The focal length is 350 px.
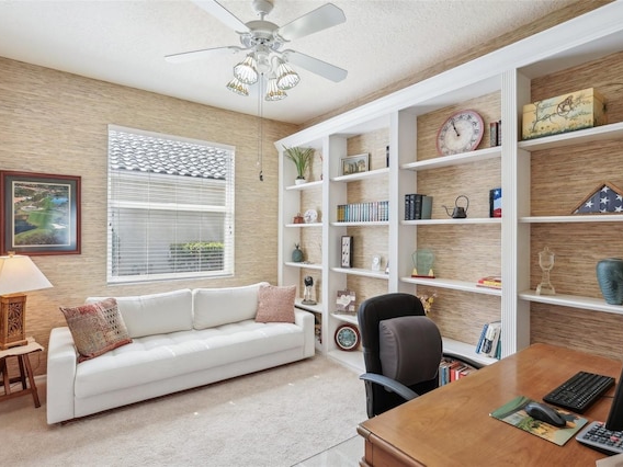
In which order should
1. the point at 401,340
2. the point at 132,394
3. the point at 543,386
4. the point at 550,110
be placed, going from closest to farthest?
the point at 543,386, the point at 401,340, the point at 550,110, the point at 132,394

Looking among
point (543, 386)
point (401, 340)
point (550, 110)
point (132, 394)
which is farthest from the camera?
point (132, 394)

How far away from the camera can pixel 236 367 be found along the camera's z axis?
3257mm

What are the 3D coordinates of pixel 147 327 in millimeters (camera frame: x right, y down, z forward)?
(-1561, 892, 3308)

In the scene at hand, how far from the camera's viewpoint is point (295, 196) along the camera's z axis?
4.76m

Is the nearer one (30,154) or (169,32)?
(169,32)

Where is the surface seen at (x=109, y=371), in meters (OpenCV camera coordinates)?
(-1.52, 1.03, 2.61)

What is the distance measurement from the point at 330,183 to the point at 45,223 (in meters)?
2.81

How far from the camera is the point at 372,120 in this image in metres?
3.43

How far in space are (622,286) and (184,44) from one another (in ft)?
11.0

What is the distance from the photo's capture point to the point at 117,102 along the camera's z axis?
356cm

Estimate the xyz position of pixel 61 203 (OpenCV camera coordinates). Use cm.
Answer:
(-236, -29, 328)

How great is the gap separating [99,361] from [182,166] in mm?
2204

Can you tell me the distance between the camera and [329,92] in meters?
3.71

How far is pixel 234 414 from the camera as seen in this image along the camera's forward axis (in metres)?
2.68

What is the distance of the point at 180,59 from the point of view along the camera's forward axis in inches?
89.8

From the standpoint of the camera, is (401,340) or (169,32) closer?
(401,340)

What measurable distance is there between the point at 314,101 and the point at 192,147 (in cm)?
152

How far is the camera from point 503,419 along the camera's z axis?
116cm

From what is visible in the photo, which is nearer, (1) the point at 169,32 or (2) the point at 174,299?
(1) the point at 169,32

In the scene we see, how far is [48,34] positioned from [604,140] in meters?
3.99

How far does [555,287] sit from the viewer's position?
239cm

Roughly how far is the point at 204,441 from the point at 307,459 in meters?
0.72
